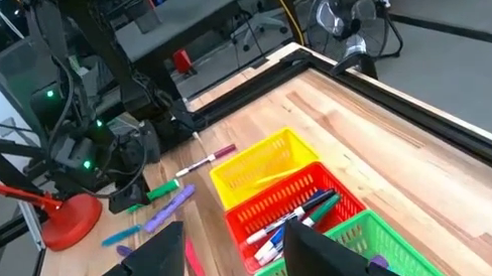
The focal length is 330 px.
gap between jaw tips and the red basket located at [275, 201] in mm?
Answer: It measures 363 mm.
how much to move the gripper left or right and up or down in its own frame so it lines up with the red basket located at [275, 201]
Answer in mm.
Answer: Shift 87 mm to the right and 140 mm down.
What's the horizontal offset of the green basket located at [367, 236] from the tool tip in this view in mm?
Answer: About 172 mm to the right.
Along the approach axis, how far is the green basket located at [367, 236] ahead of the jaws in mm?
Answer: Roughly 226 mm.
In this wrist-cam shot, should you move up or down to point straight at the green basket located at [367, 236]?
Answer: Shift down.
